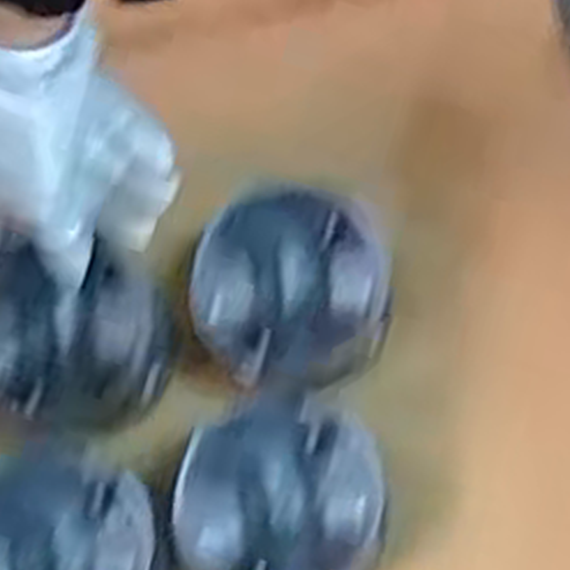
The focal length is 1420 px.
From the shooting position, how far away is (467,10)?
2.475 feet

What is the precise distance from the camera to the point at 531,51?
0.74 m

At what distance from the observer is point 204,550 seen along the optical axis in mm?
627

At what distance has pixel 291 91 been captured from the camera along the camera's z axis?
741 millimetres

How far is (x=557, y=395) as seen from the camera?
2.276ft

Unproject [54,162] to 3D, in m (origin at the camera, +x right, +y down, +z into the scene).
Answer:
(-0.096, -0.051, 0.596)

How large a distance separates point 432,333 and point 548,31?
0.586ft

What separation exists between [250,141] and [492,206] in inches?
5.07

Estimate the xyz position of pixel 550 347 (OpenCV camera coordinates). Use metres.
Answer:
(0.131, 0.031, 0.701)

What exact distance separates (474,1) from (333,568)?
0.32 m

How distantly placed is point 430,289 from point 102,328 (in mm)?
165

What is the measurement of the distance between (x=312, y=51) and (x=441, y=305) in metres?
0.15

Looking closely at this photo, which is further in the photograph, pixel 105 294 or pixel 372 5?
pixel 372 5

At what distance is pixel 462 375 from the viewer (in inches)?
27.43

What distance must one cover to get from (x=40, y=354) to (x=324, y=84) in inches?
8.02

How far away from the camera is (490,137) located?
73.0 cm

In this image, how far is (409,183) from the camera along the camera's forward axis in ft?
2.37

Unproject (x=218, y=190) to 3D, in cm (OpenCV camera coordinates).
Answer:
(-3.4, -4.8, 72.2)

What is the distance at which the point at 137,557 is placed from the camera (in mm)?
624
